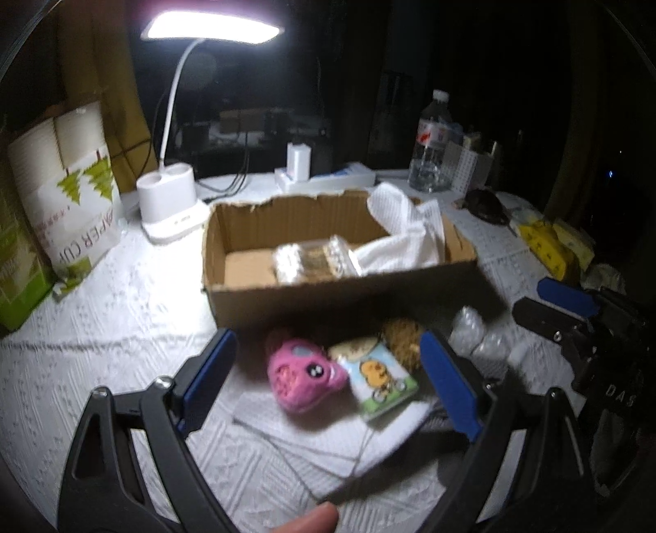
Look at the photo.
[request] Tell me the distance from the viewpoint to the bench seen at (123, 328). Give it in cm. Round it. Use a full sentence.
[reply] From where the picture was taken, the bench seen at (123, 328) is about 19 cm away.
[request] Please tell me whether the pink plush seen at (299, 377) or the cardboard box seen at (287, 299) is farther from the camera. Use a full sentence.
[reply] Of the pink plush seen at (299, 377) and the cardboard box seen at (287, 299), the more remote from the camera is the cardboard box.
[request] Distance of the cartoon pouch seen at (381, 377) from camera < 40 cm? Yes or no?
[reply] yes
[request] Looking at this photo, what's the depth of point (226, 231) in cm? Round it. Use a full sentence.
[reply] In this image, the depth of point (226, 231) is roughly 27 cm.
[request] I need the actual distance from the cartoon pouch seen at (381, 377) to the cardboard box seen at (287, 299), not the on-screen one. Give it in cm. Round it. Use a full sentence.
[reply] The direct distance between the cartoon pouch seen at (381, 377) and the cardboard box seen at (287, 299) works out to 9 cm.
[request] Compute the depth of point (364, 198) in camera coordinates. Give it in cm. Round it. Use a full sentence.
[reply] From where the picture was taken, point (364, 198) is about 30 cm away.
